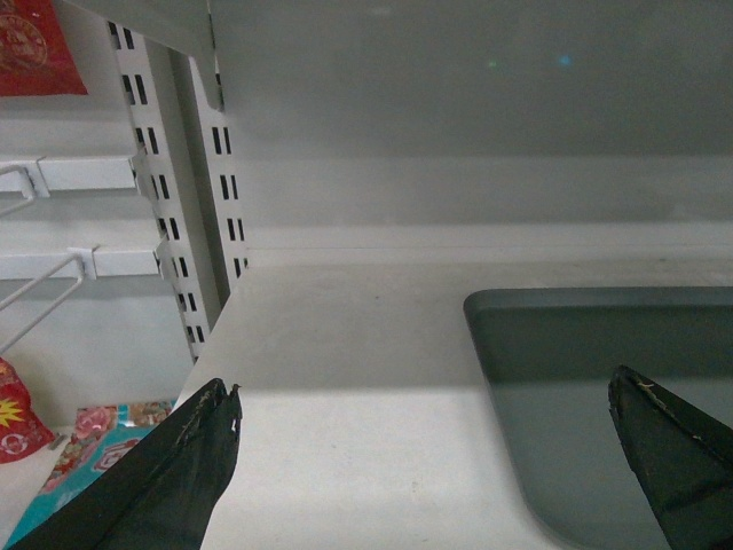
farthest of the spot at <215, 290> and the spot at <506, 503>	The spot at <215, 290>.
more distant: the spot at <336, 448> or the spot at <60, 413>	The spot at <60, 413>.
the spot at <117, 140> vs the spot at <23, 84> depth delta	7.4 cm.
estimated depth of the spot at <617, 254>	52.8 cm.
